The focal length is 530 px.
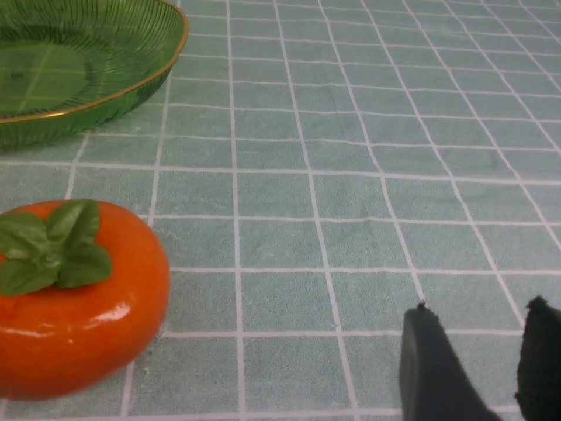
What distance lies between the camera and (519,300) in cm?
28.2

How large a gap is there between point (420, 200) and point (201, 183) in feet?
0.451

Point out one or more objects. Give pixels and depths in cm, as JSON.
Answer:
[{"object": "plate", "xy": [23, 64], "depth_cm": 40.4}, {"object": "persimmon", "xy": [47, 327], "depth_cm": 18.3}]

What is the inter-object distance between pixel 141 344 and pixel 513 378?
0.168 m

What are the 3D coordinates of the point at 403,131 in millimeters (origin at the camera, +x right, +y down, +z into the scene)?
(90, -58, 393)

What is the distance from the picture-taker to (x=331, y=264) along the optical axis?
0.939ft

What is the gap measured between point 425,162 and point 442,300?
0.121m

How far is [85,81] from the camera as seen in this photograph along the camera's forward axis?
1.301 feet

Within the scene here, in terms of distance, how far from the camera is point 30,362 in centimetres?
18.0

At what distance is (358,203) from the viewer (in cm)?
32.6

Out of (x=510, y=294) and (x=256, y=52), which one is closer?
(x=510, y=294)

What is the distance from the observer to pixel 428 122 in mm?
406

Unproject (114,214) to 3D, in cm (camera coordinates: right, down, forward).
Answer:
(-7.2, 0.2, 23.0)

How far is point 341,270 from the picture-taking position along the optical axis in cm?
28.4

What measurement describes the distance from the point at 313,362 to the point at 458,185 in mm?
173

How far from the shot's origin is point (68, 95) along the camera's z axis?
0.380 meters

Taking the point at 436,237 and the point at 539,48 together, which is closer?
the point at 436,237

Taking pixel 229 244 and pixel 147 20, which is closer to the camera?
pixel 229 244
